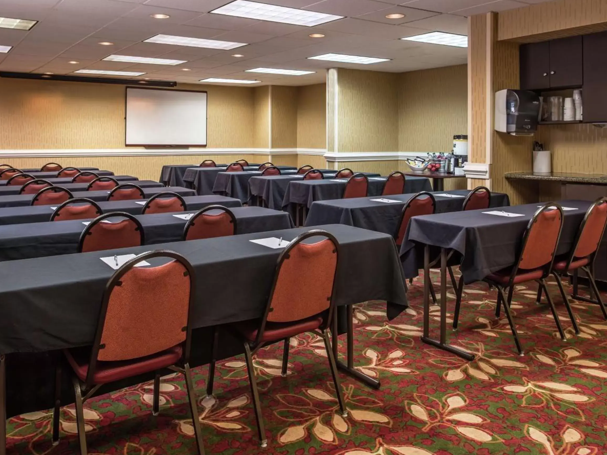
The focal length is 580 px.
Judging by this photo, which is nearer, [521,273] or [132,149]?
[521,273]

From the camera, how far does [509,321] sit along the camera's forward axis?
371 centimetres

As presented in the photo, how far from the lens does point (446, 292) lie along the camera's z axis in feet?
13.2

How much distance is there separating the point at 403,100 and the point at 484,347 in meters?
9.12

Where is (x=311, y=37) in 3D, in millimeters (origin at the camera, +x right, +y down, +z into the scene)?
(105, -2609, 7925)

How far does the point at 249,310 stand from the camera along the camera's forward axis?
262 cm

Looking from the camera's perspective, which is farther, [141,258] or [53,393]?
[53,393]

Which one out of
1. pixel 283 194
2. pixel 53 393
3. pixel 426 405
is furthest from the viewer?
pixel 283 194

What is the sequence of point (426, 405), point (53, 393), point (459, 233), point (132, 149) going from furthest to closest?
point (132, 149)
point (459, 233)
point (426, 405)
point (53, 393)

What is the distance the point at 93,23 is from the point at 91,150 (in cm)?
660

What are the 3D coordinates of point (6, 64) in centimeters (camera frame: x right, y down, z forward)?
(-552, -304, 1039)

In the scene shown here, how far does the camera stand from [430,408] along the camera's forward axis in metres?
2.91

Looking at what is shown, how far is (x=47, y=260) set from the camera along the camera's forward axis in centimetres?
254

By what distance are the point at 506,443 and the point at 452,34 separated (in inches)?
252

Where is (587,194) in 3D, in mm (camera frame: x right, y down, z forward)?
(2616, -303, 5483)

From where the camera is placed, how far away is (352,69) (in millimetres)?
11289

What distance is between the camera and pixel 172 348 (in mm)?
2326

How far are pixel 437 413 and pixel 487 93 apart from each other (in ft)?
14.2

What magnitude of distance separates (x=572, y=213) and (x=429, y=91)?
7.72 metres

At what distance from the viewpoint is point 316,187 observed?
7091 mm

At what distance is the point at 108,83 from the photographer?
12856 millimetres

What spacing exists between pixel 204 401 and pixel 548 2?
519cm

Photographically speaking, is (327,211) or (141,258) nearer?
(141,258)
